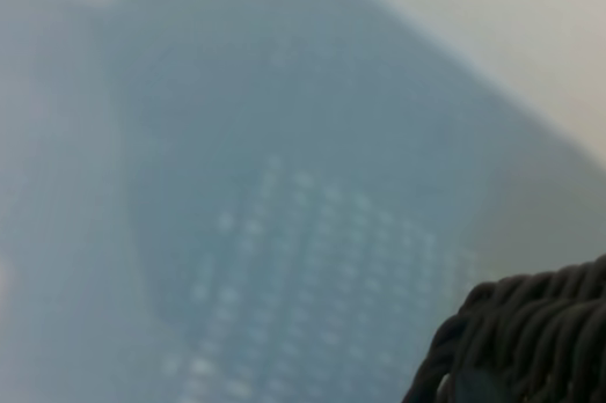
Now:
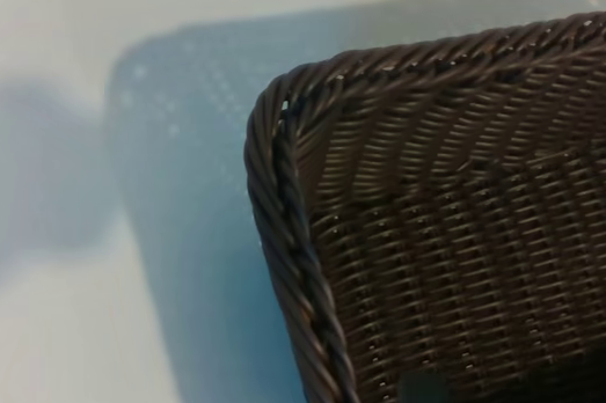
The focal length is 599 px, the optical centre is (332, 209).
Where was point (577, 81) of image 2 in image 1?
out of view
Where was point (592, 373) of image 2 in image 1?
out of view
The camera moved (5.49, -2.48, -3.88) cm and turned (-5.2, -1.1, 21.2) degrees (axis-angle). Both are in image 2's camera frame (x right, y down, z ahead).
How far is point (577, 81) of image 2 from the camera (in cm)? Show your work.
In image 1: out of view, so can't triangulate
Estimated depth: about 29.3 cm
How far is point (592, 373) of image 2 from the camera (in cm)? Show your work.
In image 1: out of view, so can't triangulate
Estimated depth: about 33.5 cm
